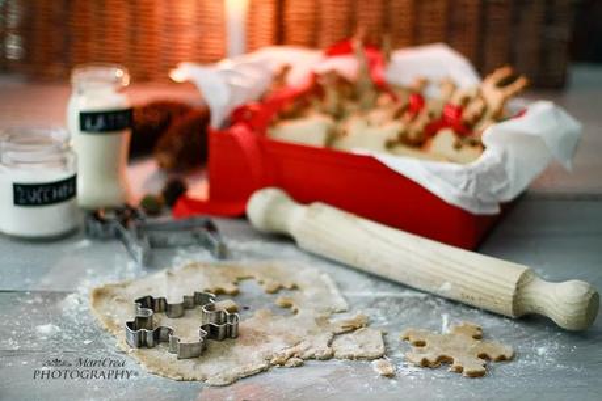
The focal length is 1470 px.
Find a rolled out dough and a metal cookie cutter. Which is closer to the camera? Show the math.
Rolled out dough: pixel (253, 330), depth ≈ 107.8 cm
Metal cookie cutter: pixel (152, 232), depth ≈ 124.1 cm
Depths: 107.8 < 124.1
Closer: rolled out dough
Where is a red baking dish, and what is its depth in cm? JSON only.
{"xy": [327, 185], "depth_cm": 125.6}
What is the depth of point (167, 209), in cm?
132.5
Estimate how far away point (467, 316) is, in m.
1.115
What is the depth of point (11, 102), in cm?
159.0
